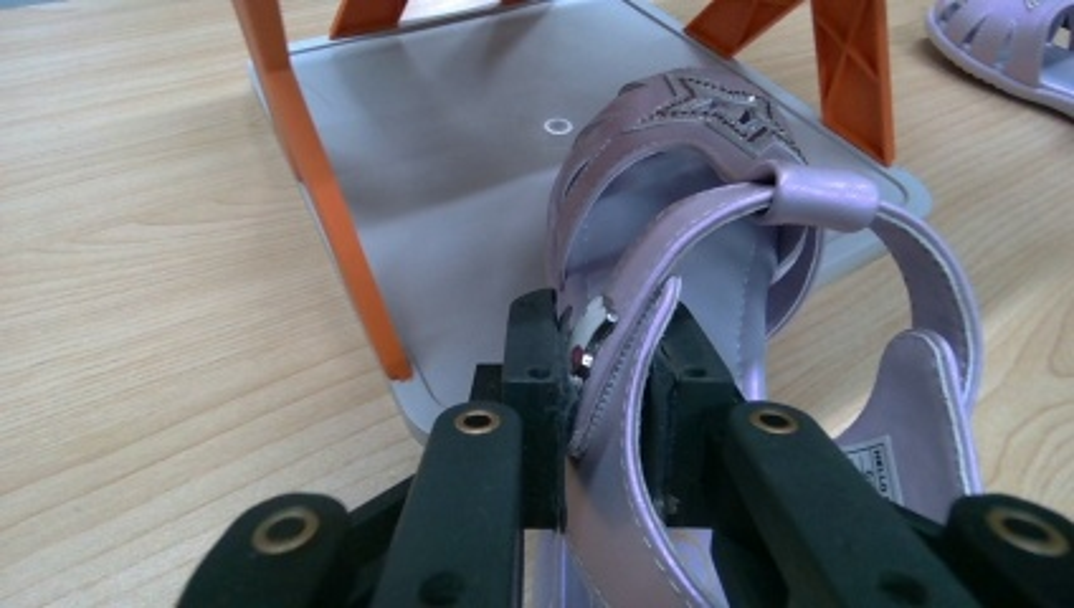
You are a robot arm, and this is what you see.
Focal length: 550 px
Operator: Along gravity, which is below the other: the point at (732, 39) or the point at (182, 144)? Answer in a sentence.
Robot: It's the point at (182, 144).
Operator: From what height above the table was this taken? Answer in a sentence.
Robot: It's 0.161 m up.
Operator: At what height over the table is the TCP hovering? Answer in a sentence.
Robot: I'd estimate 0.068 m.
